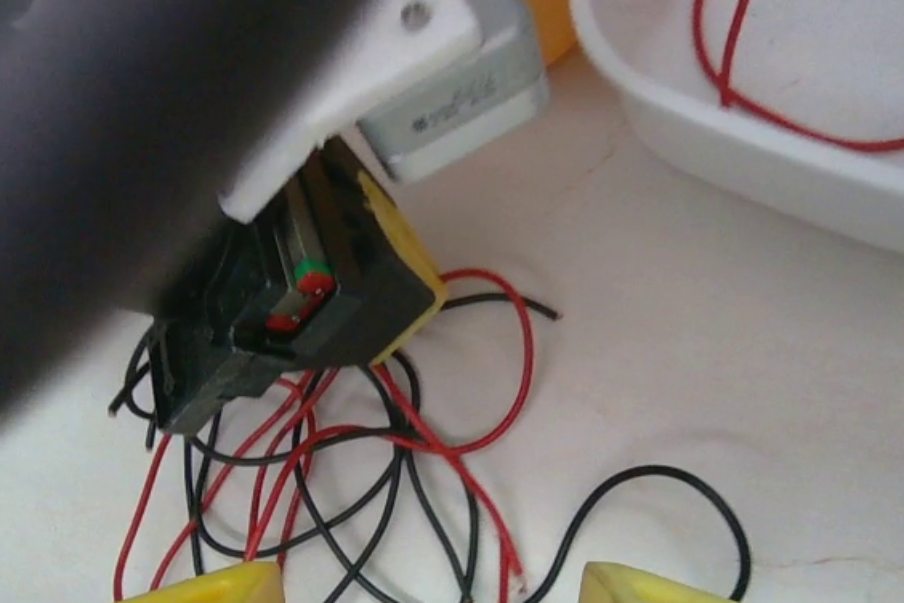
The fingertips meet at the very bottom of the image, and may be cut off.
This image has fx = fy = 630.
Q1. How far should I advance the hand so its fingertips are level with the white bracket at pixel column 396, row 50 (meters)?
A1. 0.067 meters

